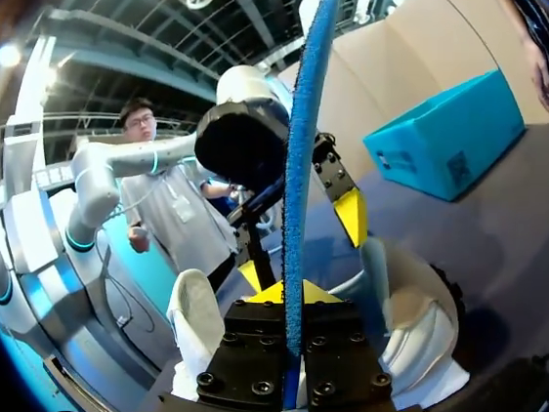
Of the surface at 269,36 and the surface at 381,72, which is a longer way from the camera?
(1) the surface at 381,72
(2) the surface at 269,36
(2) the surface at 269,36
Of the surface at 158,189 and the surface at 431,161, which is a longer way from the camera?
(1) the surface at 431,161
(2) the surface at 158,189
(2) the surface at 158,189
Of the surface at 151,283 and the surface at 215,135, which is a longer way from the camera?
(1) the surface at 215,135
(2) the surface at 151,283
(2) the surface at 151,283
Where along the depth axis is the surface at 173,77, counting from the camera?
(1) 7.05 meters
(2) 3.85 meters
(2) 3.85 meters
